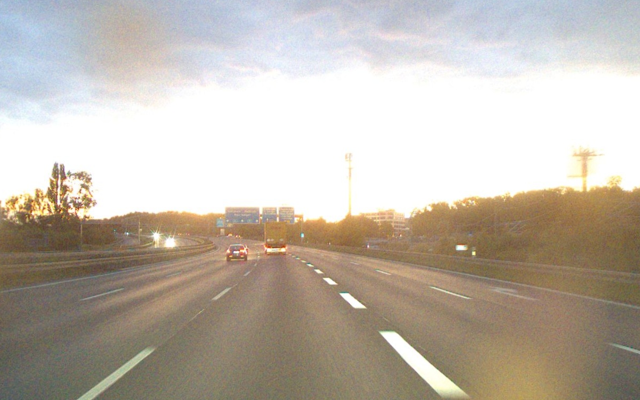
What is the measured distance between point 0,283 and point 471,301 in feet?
62.2

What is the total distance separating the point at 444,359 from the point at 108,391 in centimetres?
479

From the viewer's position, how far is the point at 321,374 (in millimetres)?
10247

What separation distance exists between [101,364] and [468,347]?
555 centimetres

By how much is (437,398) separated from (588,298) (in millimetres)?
17291

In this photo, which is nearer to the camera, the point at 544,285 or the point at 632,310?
the point at 632,310

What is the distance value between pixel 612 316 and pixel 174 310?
32.8 feet

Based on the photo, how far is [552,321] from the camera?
1745 centimetres

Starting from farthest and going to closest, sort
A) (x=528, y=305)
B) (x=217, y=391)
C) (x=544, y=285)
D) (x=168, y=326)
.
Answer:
1. (x=544, y=285)
2. (x=528, y=305)
3. (x=168, y=326)
4. (x=217, y=391)

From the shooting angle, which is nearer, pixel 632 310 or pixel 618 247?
pixel 632 310

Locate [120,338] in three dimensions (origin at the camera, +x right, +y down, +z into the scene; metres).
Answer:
(-3.36, 2.22, 14.38)

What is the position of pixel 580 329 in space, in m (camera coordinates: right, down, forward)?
(4.84, 2.29, 15.89)

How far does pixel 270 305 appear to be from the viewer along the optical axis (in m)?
22.2

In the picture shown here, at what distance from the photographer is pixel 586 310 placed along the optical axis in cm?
2036

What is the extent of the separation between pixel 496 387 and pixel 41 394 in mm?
4854

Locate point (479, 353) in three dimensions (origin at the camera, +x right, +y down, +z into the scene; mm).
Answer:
(2311, 2120, 12404)

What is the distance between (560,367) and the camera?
1102 cm

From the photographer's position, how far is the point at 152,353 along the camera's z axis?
12.3 m

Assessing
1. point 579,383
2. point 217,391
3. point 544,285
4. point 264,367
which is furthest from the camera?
point 544,285

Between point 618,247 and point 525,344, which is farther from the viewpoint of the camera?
point 618,247

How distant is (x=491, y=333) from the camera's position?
598 inches

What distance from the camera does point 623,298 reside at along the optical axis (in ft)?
78.0

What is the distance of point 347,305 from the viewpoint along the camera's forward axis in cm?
2186
